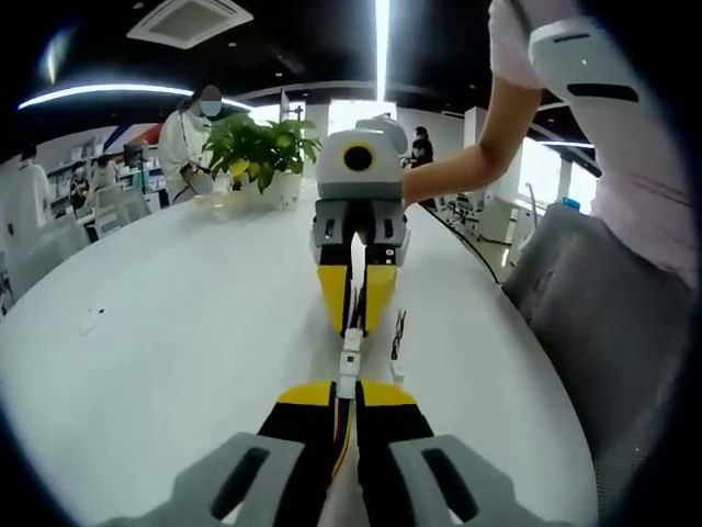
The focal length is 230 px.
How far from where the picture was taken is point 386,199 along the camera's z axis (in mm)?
211

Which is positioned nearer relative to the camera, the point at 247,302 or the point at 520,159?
the point at 247,302

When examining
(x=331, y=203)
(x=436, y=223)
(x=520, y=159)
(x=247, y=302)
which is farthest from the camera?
(x=520, y=159)

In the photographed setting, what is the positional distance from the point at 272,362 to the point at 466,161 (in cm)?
38.6

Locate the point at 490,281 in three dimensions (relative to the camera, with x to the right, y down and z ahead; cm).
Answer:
(23.3, 1.5, 33.3)

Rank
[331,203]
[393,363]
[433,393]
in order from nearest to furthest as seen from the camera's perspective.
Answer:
[433,393]
[393,363]
[331,203]

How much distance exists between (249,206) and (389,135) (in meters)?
0.55

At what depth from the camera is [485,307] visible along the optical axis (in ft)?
0.87

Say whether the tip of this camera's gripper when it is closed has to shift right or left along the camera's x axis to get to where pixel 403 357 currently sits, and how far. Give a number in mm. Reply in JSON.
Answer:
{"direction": "right", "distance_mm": 50}

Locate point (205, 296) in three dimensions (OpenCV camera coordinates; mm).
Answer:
(-187, 32, 257)

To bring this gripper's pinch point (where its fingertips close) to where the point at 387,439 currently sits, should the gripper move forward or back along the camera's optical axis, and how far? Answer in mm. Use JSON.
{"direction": "back", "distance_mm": 67}

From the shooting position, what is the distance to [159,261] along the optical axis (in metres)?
0.34

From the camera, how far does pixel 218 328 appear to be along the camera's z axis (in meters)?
0.21

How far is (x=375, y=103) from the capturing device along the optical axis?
4049 millimetres

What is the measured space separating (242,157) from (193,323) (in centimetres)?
49.0

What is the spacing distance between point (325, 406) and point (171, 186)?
150.0 cm

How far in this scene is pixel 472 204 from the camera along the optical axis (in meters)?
2.87

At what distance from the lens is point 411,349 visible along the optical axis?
8.03 inches

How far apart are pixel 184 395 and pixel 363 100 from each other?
5512mm

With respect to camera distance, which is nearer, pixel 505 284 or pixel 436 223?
pixel 505 284

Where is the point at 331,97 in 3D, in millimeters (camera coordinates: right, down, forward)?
(-400, -3845, 4012)

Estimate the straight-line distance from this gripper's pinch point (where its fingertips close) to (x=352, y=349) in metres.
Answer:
0.009

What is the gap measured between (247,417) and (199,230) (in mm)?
544

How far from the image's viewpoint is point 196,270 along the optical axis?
0.32 meters

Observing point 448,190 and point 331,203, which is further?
point 448,190

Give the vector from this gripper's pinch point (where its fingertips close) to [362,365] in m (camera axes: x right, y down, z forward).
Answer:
(0.013, 0.029, 0.062)

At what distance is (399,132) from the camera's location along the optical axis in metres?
0.19
